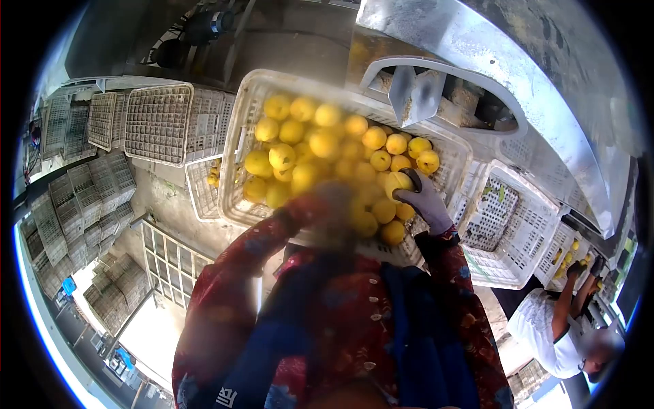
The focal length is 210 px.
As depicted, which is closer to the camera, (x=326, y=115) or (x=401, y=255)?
(x=326, y=115)

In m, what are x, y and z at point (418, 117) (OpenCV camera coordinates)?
(0.135, -0.140, 0.290)

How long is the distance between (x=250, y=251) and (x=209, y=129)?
0.803m

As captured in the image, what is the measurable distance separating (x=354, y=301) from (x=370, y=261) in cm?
18.4

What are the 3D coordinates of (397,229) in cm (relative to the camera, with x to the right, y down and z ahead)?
(19.0, 6.9, 59.2)

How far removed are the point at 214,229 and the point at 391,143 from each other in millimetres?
1739

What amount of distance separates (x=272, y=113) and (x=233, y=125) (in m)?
0.129

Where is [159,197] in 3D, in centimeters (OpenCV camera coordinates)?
(-178.1, -8.4, 160.2)

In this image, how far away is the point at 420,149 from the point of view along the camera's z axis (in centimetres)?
54.2

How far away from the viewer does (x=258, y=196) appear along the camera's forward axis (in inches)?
22.15

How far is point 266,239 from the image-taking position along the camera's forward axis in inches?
13.74

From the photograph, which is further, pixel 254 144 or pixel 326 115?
pixel 254 144

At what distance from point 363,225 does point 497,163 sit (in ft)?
1.313

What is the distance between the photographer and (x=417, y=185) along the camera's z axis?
1.388 feet

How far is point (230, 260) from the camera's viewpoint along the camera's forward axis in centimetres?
30.6

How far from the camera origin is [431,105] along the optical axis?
27.6 centimetres

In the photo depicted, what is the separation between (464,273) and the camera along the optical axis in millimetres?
331

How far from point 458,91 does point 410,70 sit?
0.099 m

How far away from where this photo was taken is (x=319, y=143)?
52.3cm

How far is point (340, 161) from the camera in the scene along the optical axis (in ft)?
1.877
